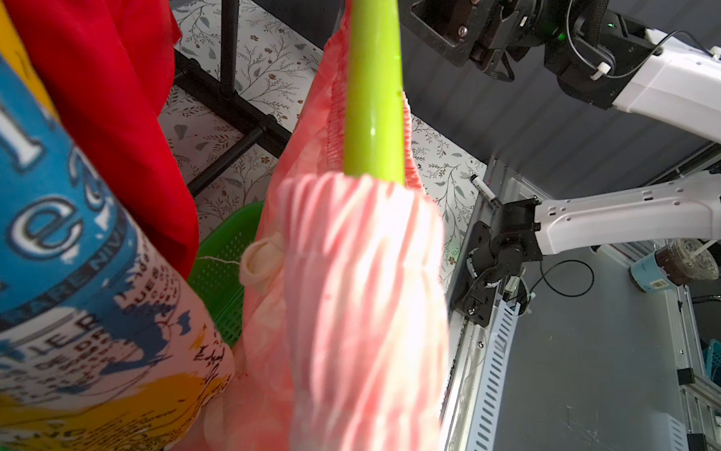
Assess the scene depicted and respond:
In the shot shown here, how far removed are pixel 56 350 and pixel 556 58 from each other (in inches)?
14.99

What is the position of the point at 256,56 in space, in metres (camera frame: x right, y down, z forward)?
(-0.209, -0.316, 0.671)

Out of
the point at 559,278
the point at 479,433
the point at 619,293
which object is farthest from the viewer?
the point at 619,293

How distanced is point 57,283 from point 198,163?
0.468 metres

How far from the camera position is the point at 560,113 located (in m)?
0.671

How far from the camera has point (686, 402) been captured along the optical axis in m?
0.626

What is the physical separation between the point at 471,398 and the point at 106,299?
1.635 ft

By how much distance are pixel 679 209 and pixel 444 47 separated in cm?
33.5

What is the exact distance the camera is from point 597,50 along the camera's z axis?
294mm

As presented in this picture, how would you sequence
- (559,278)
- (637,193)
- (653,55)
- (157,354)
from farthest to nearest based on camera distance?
(559,278) > (637,193) > (653,55) > (157,354)

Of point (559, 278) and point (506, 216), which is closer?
point (506, 216)

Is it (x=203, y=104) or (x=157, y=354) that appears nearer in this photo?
(x=157, y=354)

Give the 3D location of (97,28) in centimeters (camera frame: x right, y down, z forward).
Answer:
(-8.0, -5.6, 10.2)

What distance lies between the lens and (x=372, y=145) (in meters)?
0.062

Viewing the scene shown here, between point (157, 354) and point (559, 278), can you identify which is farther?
point (559, 278)

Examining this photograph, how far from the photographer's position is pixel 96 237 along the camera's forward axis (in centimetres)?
8.9

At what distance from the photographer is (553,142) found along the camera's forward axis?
0.712m

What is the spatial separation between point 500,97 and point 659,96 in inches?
16.21

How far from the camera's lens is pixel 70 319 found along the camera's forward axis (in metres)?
0.092

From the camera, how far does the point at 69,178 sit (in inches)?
3.10

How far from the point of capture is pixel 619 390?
22.94 inches

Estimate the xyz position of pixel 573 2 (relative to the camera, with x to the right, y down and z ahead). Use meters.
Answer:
(0.181, -0.177, 0.283)

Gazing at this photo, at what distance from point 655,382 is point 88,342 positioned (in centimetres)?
86.6
